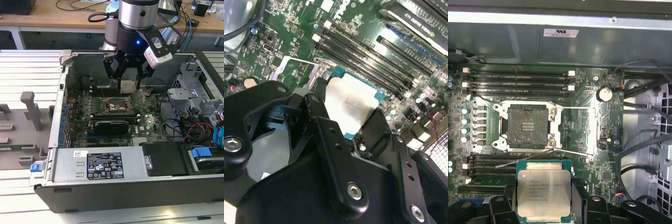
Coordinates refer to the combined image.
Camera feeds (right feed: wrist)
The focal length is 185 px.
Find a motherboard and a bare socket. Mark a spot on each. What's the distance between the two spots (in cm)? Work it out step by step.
Motherboard: pixel (590, 93), depth ≈ 27.8 cm
Bare socket: pixel (527, 126), depth ≈ 27.5 cm
Difference across the image ≈ 10.7 cm
Depth difference = 27.8 - 27.5 = 0.3 cm
Straight-line distance = sqrt(difference across the image^2 + depth difference^2) = sqrt(10.7^2 + 0.3^2) = 10.7 cm
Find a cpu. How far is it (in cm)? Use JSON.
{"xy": [543, 189], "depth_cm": 14.4}
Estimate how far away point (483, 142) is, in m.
0.27
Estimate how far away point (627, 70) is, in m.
0.29
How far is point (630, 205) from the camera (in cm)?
10.1
